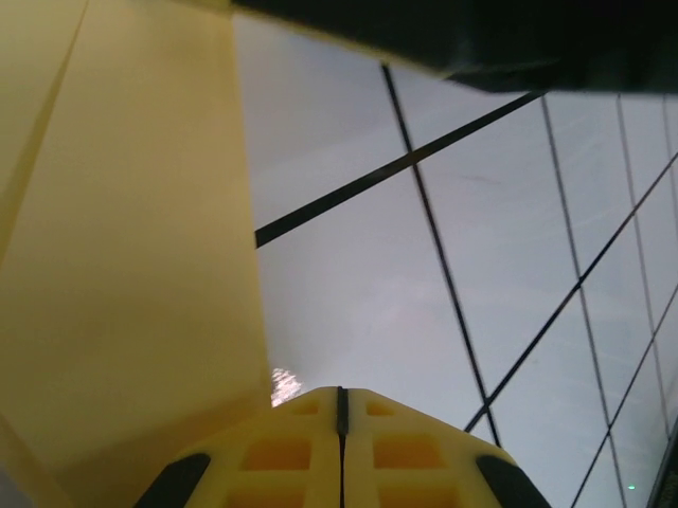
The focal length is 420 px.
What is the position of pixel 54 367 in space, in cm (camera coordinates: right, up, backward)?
(-5.0, -2.0, -7.4)

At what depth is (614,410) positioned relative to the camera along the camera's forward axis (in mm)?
254

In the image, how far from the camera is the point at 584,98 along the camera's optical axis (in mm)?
223

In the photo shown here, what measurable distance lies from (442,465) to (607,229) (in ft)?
0.776

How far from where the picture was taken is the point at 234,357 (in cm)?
9.6

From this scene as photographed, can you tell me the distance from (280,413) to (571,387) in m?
0.193

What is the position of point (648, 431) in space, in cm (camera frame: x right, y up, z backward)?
(22.4, -12.6, -29.8)

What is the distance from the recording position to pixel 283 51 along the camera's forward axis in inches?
4.09

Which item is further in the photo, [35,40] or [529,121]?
[529,121]

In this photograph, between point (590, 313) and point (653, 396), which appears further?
point (653, 396)

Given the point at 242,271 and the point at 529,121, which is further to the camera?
the point at 529,121

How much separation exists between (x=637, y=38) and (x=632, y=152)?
284 millimetres

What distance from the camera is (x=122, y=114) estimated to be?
8.1cm

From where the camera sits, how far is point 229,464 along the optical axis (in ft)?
0.200

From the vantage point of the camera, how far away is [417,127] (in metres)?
0.136

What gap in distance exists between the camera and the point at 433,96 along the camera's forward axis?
14.1 centimetres

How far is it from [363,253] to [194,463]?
74mm
